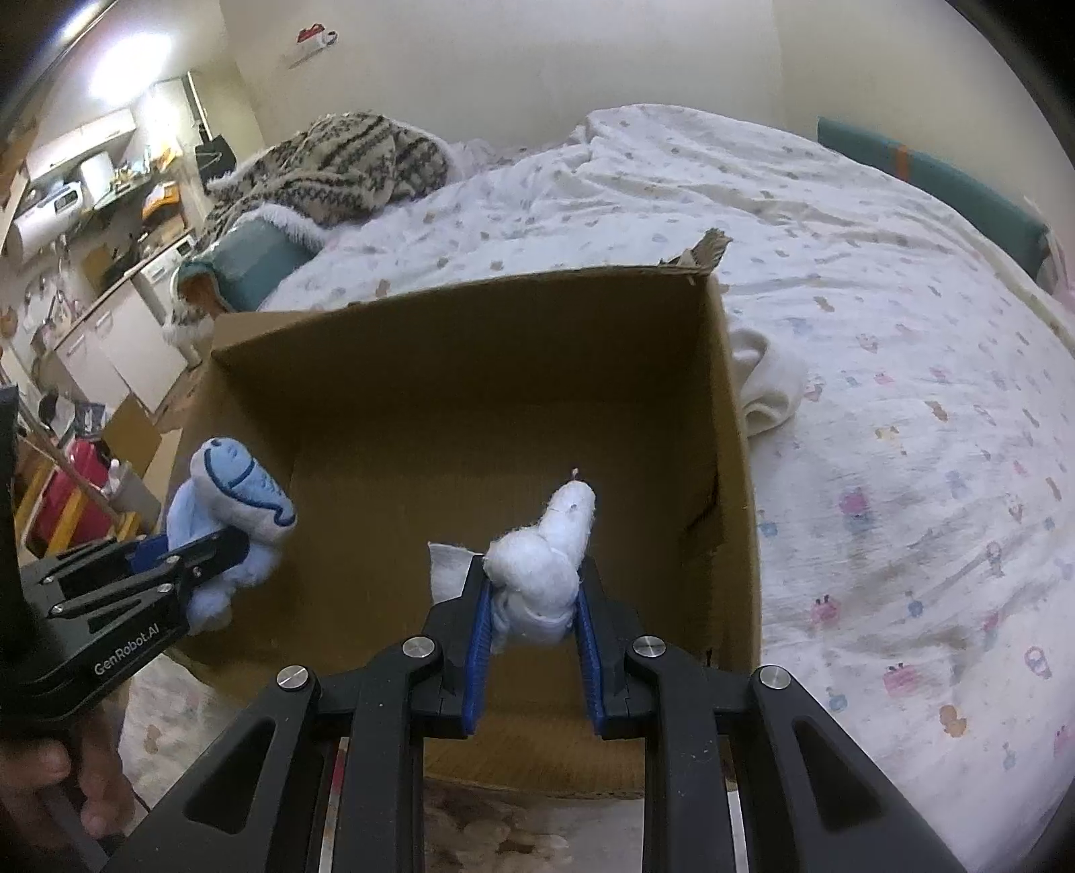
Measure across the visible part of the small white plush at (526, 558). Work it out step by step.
Real size ≈ 2.3 cm
Endpoints: (487, 550), (577, 570)
Size in pixels = √((577 − 487)² + (570 − 550)²) = 92 px
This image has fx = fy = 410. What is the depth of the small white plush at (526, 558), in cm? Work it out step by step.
Distance = focal length × real size / size in pixels = 410 × 2.3 / 92 = 10.2 cm
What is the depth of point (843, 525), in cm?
20.0
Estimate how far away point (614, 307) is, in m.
0.162
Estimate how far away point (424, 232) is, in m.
0.653
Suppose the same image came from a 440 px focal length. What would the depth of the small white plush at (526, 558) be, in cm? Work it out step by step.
Distance = focal length × real size / size in pixels = 440 × 2.3 / 92 = 11.0 cm
